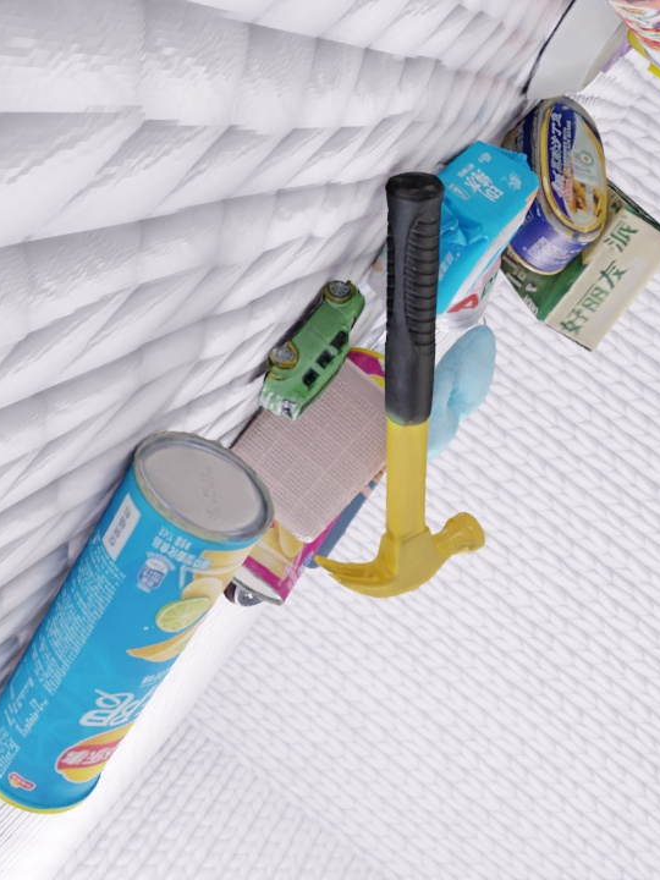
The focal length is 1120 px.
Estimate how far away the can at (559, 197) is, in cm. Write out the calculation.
Edges: (554, 97), (557, 273)
Physical size across the view ≈ 13.8 cm
Size in pixels = √((557 − 554)² + (273 − 97)²) = 176 px
Depth = focal length × physical size / size in pixels = 1120 × 13.8 / 176 = 87.8 cm
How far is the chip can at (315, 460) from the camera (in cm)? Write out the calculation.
Edges: (384, 382), (226, 596)
Physical size across the view ≈ 21.3 cm
Size in pixels = √((384 − 226)² + (596 − 382)²) = 266 px
Depth = focal length × physical size / size in pixels = 1120 × 21.3 / 266 = 89.7 cm
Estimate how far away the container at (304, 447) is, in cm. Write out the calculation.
Edges: (271, 500), (383, 389)
Physical size across the view ≈ 10.8 cm
Size in pixels = √((383 − 271)² + (500 − 389)²) = 158 px
Depth = focal length × physical size / size in pixels = 1120 × 10.8 / 158 = 76.6 cm
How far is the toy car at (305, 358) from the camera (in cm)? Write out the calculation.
Edges: (360, 291), (265, 410)
Physical size across the view ≈ 8.9 cm
Size in pixels = √((360 − 265)² + (410 − 291)²) = 152 px
Depth = focal length × physical size / size in pixels = 1120 × 8.9 / 152 = 65.6 cm
